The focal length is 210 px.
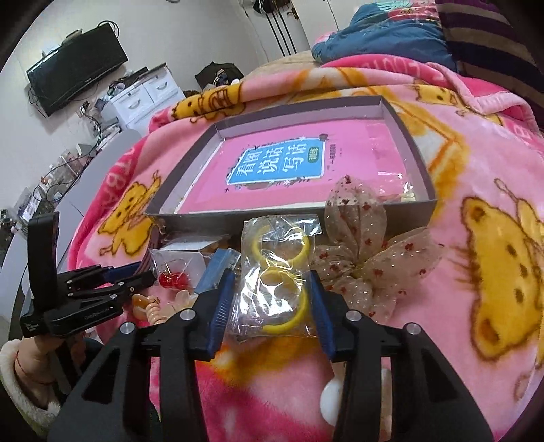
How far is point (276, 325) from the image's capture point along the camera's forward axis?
99mm

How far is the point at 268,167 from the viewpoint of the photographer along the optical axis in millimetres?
255

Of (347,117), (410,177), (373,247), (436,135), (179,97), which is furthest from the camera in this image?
(179,97)

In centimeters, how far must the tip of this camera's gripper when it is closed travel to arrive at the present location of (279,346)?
5.0

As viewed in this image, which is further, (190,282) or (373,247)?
(190,282)

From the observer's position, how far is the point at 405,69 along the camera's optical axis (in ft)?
0.929

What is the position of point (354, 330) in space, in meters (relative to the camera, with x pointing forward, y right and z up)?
(0.067, 0.032, -0.040)

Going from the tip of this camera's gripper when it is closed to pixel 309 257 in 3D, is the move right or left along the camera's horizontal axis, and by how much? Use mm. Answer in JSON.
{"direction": "right", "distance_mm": 22}

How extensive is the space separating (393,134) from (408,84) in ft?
0.671

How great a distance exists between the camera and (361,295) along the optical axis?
0.356 ft

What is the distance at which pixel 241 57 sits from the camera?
2225 mm

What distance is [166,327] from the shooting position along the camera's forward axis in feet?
0.215

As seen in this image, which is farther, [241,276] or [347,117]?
[347,117]

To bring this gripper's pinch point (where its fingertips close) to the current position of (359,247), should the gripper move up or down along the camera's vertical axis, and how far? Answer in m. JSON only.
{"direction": "up", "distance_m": 0.023}

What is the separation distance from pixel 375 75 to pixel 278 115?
0.238 metres

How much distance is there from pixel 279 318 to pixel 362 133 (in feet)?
0.850

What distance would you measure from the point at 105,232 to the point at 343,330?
0.435m

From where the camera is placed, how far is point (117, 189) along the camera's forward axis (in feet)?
1.306

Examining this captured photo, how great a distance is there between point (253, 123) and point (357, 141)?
18.8 centimetres

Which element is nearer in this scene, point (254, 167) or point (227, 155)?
point (254, 167)

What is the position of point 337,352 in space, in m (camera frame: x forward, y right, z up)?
(0.060, 0.023, -0.044)

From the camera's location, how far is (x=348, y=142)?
0.792 ft

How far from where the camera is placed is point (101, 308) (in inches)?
4.93

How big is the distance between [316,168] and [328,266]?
0.134 meters

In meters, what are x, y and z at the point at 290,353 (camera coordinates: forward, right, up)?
(0.124, 0.014, -0.089)

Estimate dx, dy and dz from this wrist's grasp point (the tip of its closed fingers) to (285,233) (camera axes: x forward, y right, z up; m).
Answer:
(0.004, 0.008, 0.031)

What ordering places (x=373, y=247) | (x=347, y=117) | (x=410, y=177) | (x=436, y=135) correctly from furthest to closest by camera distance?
1. (x=347, y=117)
2. (x=436, y=135)
3. (x=410, y=177)
4. (x=373, y=247)
